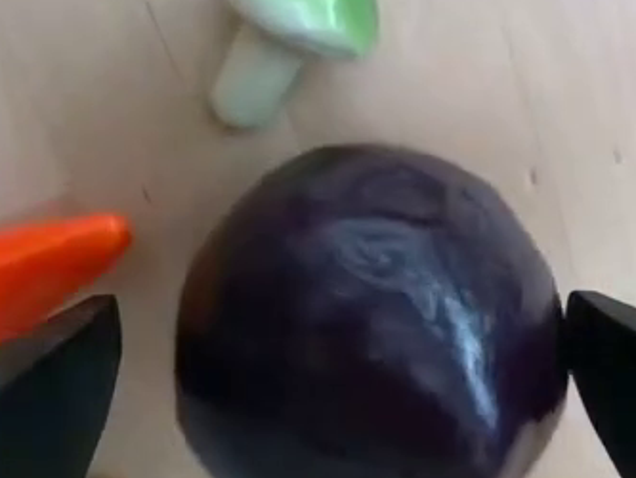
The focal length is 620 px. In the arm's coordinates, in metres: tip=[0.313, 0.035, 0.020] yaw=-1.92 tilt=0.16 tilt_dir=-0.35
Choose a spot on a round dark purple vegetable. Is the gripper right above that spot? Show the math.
Round dark purple vegetable: at (373, 373)
Spot straight below the gripper: (337, 331)
Gap right in the image ≈ 0.001 m
Gap up in the image ≈ 0.005 m, ignoring height (the point only appears below the landing spot because of the viewpoint)
Image right, in the arm's axes = (cos(yaw), sin(yaw)) = (cos(-1.92), sin(-1.92)) = (-0.342, -0.940)
Image up, in the arm's axes = (-sin(yaw), cos(yaw)) = (0.940, -0.342)
Move = gap right × image right + gap up × image up = 0.001 × (-0.342, -0.940) + 0.005 × (0.940, -0.342) = (0.004, -0.003) m
Target = tip + move = (0.313, 0.035) + (0.004, -0.003) = (0.317, 0.032) m
Length of the move = √(0.004² + (-0.003)²) = 0.005 m
Lined up (within 0.02 m)? 0.005 < 0.02, so yes
